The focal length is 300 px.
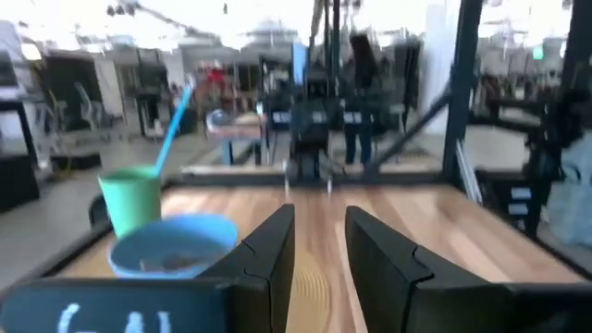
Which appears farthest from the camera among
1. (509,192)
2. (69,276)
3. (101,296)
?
(509,192)

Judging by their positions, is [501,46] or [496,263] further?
[501,46]

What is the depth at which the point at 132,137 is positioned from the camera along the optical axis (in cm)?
521.7

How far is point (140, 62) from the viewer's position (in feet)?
15.730

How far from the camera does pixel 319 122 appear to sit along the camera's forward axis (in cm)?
60.0

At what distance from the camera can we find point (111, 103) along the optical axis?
4876mm

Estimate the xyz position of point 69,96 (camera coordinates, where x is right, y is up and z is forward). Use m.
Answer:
(-3.379, 1.069, 4.381)

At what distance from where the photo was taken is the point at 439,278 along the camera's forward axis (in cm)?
5.9

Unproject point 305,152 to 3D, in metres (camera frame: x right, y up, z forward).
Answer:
(0.019, 0.043, 0.767)

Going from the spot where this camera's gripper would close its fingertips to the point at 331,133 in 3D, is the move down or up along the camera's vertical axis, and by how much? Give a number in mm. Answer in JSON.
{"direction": "up", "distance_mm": 90}

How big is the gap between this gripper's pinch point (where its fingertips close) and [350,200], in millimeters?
615

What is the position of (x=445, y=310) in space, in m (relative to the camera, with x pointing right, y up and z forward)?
(0.025, -0.024, 0.050)

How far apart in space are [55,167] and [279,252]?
4919mm

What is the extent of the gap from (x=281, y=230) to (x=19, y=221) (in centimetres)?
362.1

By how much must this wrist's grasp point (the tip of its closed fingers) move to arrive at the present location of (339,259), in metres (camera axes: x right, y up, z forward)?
(0.054, -0.123, 0.359)

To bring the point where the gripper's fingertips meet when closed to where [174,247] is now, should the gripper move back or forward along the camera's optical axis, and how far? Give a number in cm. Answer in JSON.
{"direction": "forward", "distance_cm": 32.9}

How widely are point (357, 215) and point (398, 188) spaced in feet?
2.455

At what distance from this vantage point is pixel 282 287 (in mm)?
72

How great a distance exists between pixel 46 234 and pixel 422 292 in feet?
10.458

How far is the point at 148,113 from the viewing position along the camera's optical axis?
16.306 feet

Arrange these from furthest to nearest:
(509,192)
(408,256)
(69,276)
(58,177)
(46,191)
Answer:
(58,177), (46,191), (509,192), (69,276), (408,256)

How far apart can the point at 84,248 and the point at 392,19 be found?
15.293 feet

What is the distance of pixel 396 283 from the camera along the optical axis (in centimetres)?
6.7

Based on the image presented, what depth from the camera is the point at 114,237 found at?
54.5 cm

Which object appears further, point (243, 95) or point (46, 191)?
point (243, 95)

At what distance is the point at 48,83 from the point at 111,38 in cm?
110.8

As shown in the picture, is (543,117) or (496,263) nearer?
(496,263)
